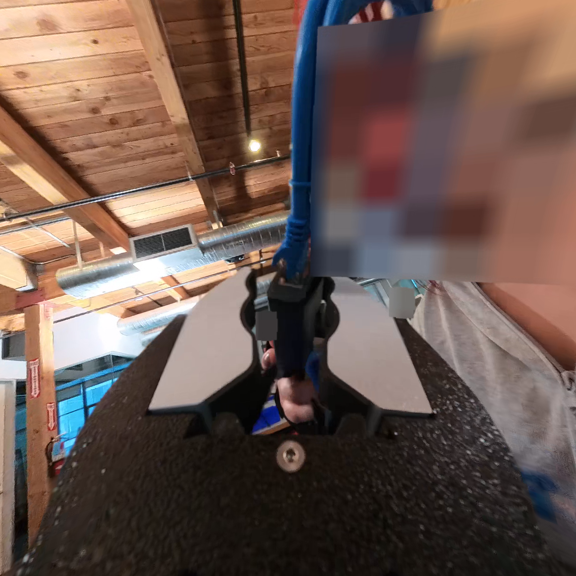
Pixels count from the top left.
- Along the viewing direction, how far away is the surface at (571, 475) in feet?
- 0.6 ft
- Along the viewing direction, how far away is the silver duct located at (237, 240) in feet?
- 9.7 ft
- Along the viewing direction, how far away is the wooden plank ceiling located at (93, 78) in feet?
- 6.0 ft
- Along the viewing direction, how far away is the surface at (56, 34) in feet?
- 5.2 ft
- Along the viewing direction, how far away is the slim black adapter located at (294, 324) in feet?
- 0.4 ft
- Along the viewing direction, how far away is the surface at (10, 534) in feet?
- 10.5 ft
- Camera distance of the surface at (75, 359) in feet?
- 13.7 ft
